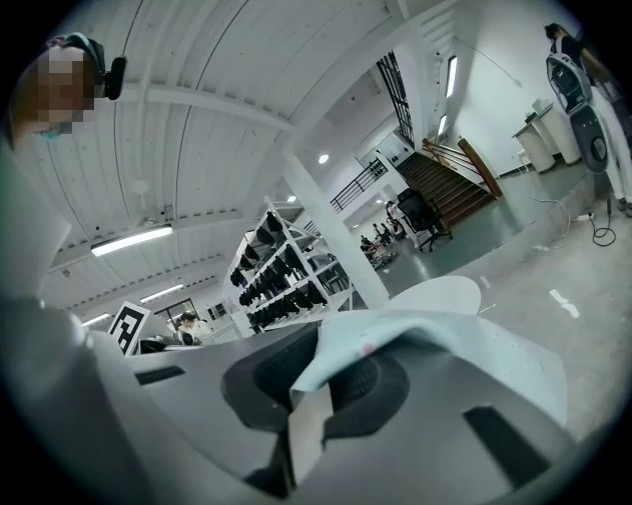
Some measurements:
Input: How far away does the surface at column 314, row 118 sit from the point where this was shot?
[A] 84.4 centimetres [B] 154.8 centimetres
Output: B
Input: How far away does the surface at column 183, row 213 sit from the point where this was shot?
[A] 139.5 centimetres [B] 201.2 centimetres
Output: B
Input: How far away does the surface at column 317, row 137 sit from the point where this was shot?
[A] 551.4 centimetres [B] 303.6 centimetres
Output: A
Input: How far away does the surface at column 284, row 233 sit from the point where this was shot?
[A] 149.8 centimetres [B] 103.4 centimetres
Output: A
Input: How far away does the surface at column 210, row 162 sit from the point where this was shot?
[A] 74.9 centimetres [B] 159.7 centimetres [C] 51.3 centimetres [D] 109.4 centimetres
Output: B
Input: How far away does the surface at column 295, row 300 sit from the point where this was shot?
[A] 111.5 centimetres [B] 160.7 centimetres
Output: B
